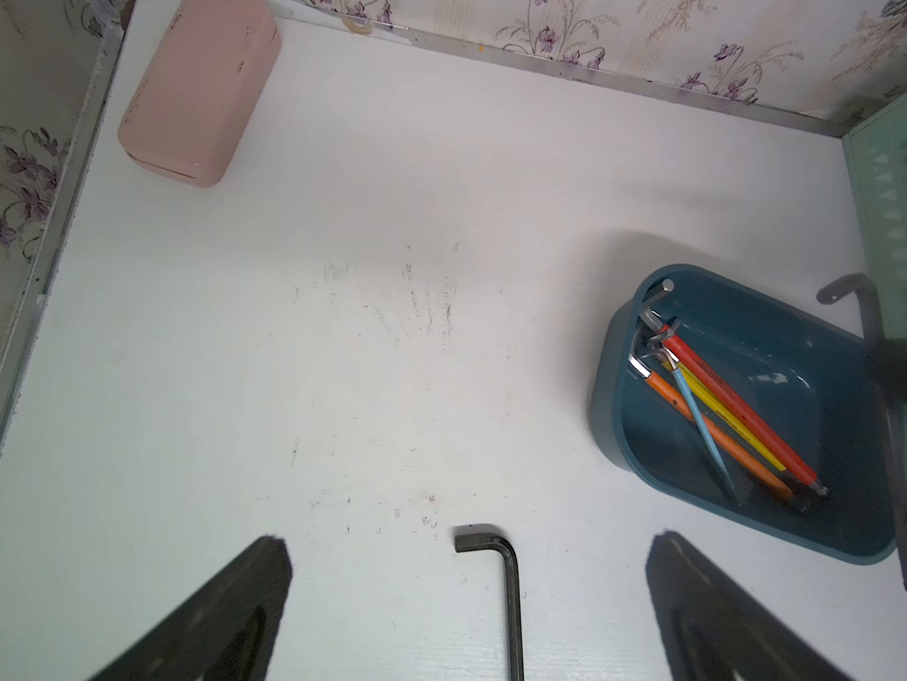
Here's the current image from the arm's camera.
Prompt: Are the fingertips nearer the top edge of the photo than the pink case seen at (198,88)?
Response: No.

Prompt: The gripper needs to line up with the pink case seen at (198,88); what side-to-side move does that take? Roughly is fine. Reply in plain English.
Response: Seen from the wrist camera, the pink case is offset from the fingertips by 9 inches to the left.

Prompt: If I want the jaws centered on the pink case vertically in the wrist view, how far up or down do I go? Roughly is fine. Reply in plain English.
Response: Seen from the wrist camera, the pink case sits off the gripper axis vertically, at 5 inches up.

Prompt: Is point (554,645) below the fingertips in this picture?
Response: Yes.

